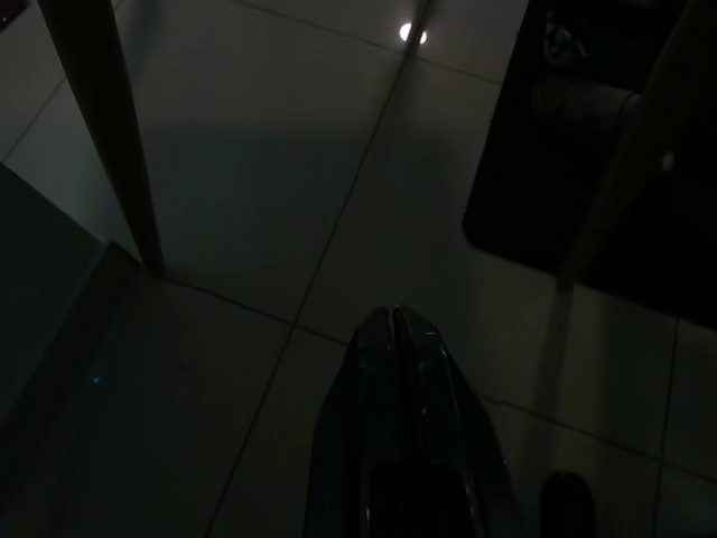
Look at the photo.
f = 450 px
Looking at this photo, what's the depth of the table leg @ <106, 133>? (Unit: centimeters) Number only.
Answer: 44.8
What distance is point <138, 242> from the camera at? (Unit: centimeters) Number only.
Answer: 66.1
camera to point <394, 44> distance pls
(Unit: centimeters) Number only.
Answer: 95.0
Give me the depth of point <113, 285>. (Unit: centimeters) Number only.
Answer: 70.4
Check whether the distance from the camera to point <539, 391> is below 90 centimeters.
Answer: yes
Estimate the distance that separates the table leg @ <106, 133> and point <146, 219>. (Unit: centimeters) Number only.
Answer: 18.3
